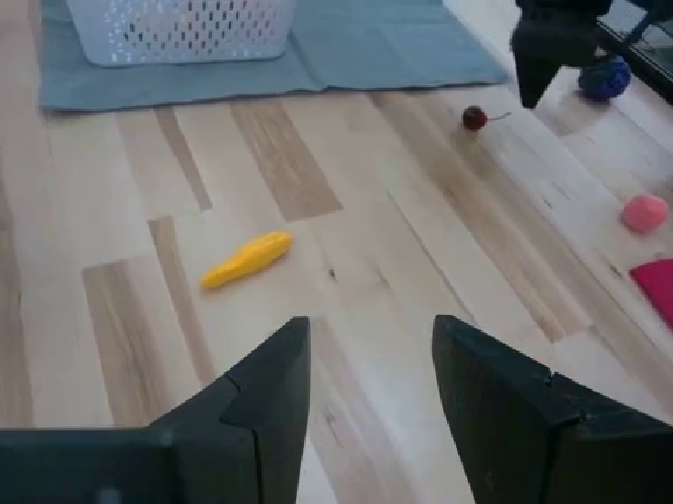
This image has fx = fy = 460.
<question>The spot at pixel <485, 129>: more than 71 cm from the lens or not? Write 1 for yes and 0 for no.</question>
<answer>0</answer>
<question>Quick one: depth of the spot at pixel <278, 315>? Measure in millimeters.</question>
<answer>272 mm</answer>
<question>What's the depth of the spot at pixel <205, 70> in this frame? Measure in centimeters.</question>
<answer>39.3 cm</answer>
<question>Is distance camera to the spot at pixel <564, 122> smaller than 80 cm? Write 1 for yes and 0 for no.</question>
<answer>1</answer>
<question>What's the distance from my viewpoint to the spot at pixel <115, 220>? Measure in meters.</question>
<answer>0.286 m</answer>
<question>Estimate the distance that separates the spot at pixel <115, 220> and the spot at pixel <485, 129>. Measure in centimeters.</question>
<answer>33.8 cm</answer>
